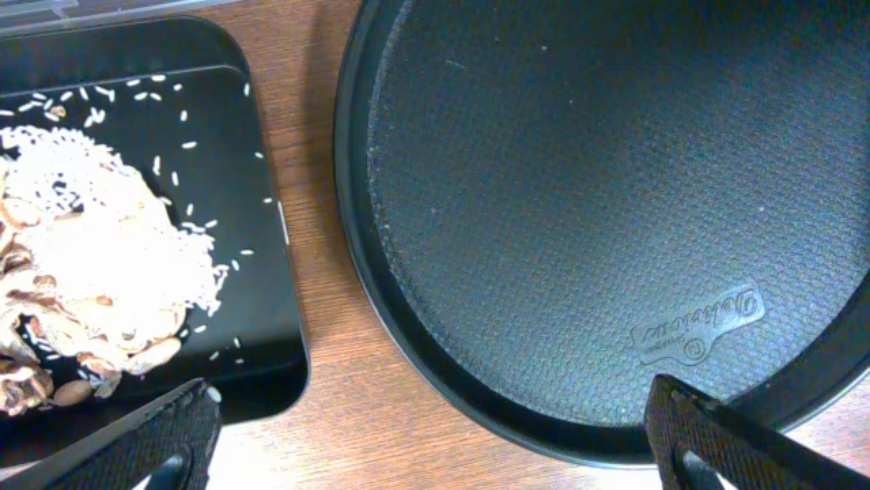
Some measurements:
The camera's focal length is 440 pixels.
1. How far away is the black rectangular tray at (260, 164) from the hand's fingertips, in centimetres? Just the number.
18.6
